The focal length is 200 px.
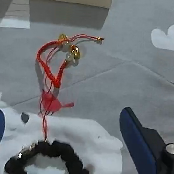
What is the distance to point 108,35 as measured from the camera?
0.197 m

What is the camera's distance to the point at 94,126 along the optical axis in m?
0.174

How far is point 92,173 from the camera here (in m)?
0.163

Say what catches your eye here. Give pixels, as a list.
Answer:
- black bracelet [46,173]

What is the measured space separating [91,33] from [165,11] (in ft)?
0.327

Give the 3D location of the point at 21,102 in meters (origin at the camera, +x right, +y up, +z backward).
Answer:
(-0.059, -0.015, -0.173)

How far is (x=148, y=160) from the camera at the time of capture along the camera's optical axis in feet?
0.265

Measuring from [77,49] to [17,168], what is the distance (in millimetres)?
124

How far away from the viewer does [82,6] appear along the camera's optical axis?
0.669 feet

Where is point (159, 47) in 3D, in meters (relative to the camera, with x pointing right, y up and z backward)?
(0.079, 0.040, -0.199)

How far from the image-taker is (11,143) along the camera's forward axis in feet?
0.532

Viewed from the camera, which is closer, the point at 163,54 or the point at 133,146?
the point at 133,146

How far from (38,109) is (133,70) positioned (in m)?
0.098

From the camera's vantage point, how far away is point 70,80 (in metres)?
0.182

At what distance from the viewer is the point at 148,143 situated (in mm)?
88

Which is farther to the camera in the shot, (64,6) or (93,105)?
(64,6)

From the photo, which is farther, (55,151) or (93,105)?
(93,105)

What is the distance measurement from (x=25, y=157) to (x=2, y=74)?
0.082m
